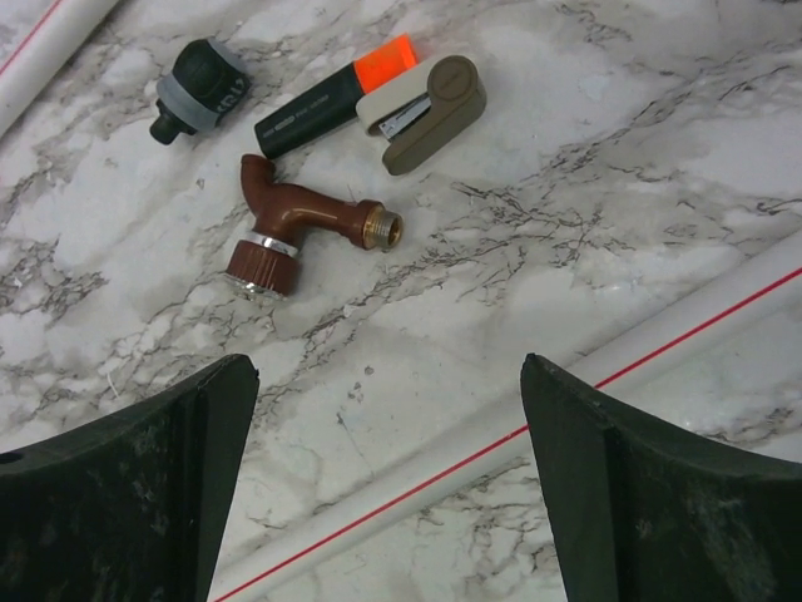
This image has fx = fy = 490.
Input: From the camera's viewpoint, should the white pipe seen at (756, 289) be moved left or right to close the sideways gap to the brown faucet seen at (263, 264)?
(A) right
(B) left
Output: B
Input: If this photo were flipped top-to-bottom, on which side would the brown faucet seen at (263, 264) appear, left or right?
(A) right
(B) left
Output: B
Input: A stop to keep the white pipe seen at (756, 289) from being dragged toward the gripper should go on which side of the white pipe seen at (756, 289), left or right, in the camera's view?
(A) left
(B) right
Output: A
